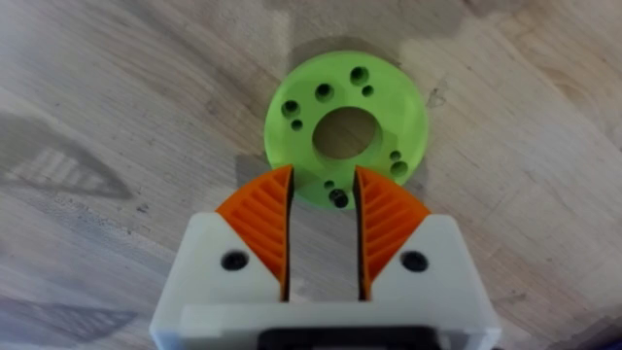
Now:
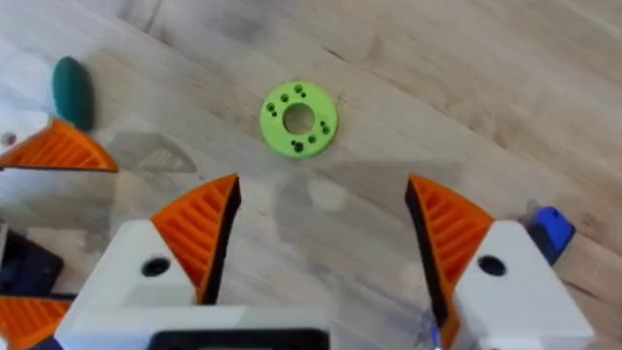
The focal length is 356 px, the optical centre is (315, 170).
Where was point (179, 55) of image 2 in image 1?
out of view
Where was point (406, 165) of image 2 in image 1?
[516, 224]
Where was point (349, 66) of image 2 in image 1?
[475, 23]
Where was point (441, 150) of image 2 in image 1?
[584, 206]
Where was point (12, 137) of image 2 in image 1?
out of view
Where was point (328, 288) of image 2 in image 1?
out of view
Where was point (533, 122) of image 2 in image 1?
out of view
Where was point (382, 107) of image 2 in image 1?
[512, 120]
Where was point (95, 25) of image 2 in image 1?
out of view
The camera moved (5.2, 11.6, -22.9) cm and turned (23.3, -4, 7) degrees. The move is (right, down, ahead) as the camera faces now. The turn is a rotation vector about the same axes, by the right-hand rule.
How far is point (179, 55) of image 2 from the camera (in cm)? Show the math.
Same point in image 1: out of view, so can't triangulate
Estimated depth ≈ 42.8 cm
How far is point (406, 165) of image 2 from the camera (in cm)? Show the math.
Same point in image 1: (516, 224)
Lens distortion: small
Corrected for the turn = (516, 224) rotated by (-23.3, 4, -7) degrees = (601, 364)
Disparity in y = 364 - 165 = 199 px
Pixels from centre = 364 - 170 = 194 px
Depth = (focal length × move down - pixels from centre × move ahead) / disparity = (356 × 11.6 - 194 × (-22.9)) / 199 = (4129.6 - (-4442.6)) / 199 = 8572.2 / 199 = 43.1 cm
